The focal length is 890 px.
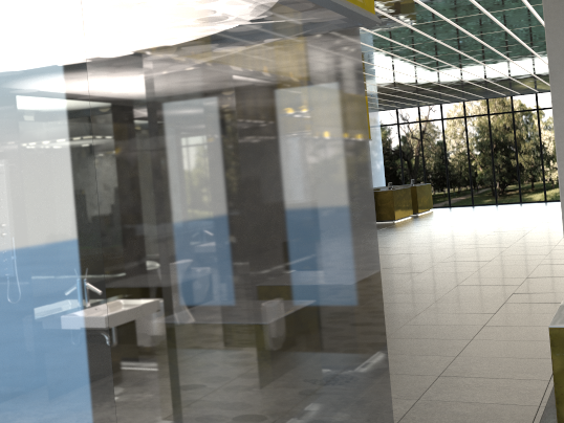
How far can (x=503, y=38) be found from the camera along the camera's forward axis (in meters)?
26.7

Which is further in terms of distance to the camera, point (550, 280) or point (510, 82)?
point (510, 82)

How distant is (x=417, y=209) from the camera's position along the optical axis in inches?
1910

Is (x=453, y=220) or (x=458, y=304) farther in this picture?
(x=453, y=220)

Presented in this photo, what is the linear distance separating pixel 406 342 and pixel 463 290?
560 cm

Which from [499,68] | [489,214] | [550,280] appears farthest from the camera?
[489,214]

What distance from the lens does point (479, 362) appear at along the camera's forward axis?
40.4ft

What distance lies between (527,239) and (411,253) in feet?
15.0

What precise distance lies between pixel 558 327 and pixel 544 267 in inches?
575

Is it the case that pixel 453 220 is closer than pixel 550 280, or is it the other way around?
pixel 550 280

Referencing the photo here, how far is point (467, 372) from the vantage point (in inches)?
465

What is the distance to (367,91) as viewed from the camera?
132ft

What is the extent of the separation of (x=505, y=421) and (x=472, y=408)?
1.80 ft

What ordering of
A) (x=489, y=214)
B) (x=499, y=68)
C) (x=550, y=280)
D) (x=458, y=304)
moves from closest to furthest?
1. (x=458, y=304)
2. (x=550, y=280)
3. (x=499, y=68)
4. (x=489, y=214)

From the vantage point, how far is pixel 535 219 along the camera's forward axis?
39.2 m

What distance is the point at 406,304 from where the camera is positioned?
17.7 metres

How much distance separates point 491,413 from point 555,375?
5.92 feet

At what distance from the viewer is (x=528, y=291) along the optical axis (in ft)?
60.9

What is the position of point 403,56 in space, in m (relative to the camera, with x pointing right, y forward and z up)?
(3.50, 28.38, 4.73)

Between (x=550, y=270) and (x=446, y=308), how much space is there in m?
5.58

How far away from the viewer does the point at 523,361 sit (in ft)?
40.4

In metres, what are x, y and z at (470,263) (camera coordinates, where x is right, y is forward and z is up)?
(4.52, 24.17, -1.28)

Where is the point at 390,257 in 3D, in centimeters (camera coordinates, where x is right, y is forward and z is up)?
(293, 2705, -128)
